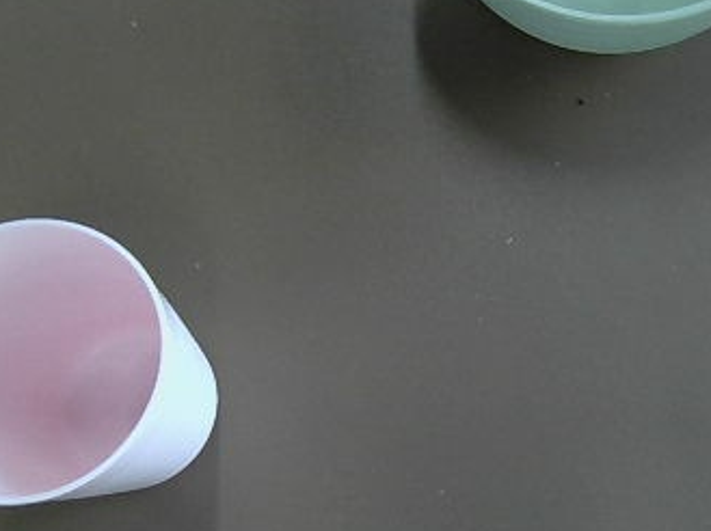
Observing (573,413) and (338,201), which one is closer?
(573,413)

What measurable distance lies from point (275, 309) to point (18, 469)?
0.097 metres

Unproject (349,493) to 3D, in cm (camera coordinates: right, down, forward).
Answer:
(-0.2, 7.6, 33.1)

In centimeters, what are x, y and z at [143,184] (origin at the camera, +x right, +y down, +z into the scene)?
(-7.6, -2.9, 37.7)

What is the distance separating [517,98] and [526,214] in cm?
4.5

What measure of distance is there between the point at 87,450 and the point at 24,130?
0.123 meters

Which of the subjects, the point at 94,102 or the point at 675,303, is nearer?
the point at 675,303

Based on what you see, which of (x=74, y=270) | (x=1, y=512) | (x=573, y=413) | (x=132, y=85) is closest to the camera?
(x=74, y=270)

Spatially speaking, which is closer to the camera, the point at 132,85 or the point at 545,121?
the point at 545,121

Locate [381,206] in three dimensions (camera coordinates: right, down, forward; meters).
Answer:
(0.009, -0.021, 0.360)

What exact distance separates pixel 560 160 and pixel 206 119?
0.130 meters

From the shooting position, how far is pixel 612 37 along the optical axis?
0.317 meters

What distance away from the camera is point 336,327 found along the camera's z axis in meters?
0.349

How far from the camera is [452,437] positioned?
1.086 feet

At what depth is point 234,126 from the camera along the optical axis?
0.378 meters

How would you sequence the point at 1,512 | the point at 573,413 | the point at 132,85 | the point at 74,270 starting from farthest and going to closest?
the point at 132,85, the point at 1,512, the point at 573,413, the point at 74,270

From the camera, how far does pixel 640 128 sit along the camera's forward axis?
35.4cm

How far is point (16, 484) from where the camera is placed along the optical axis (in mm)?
293

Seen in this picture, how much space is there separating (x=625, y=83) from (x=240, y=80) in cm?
14.1

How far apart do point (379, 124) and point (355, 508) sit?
0.138 meters

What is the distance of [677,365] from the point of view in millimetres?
326

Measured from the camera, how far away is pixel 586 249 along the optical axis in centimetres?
34.4

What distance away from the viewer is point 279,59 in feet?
1.259
